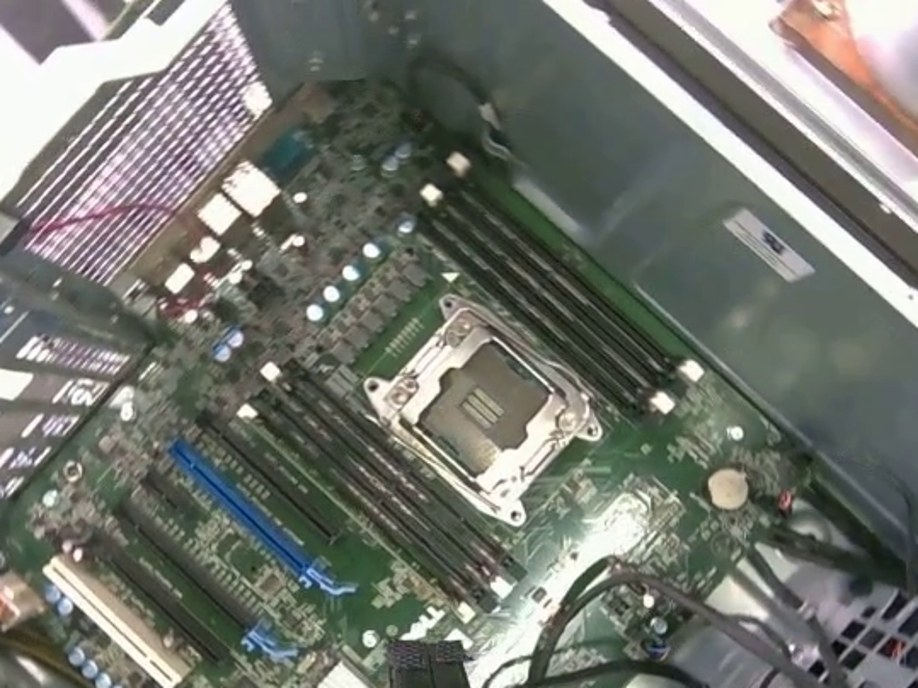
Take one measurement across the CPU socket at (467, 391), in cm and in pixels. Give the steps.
Real span ≈ 8.3 cm
Edge pixels: (421, 349), (549, 464)
Apparent span = √((549 − 421)² + (464 − 349)²) = 172 px
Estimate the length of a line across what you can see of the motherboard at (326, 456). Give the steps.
Real span ≈ 25.7 cm
Edge pixels: (143, 280), (529, 650)
Apparent span = √((529 − 143)² + (650 − 280)²) = 535 px
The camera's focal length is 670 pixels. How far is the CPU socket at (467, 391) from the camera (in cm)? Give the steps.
Distance from the camera = focal length × real span ÷ apparent span = 670 × 8.3 ÷ 172 = 32.3 cm
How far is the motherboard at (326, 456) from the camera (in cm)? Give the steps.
Distance from the camera = focal length × real span ÷ apparent span = 670 × 25.7 ÷ 535 = 32.2 cm
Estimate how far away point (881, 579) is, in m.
0.328
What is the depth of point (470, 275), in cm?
33.2
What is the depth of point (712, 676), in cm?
33.0
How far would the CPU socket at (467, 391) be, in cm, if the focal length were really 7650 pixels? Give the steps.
Distance from the camera = focal length × real span ÷ apparent span = 7650 × 8.3 ÷ 172 = 369.2 cm
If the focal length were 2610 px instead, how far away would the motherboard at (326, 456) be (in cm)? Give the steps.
Distance from the camera = focal length × real span ÷ apparent span = 2610 × 25.7 ÷ 535 = 125.4 cm
